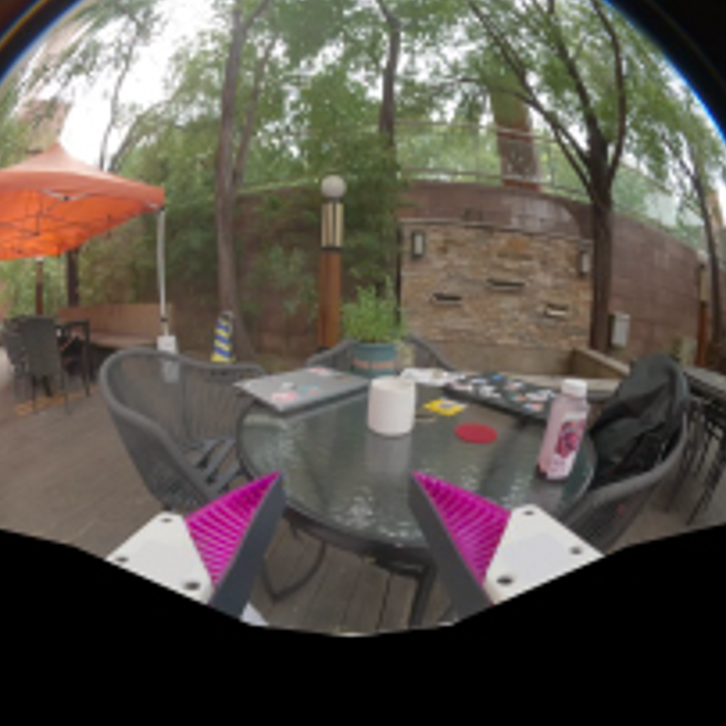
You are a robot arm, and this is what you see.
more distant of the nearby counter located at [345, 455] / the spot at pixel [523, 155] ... The spot at pixel [523, 155]
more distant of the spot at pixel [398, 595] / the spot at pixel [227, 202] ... The spot at pixel [227, 202]
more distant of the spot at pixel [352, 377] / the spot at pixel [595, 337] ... The spot at pixel [595, 337]
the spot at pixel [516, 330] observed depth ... 3.34 m
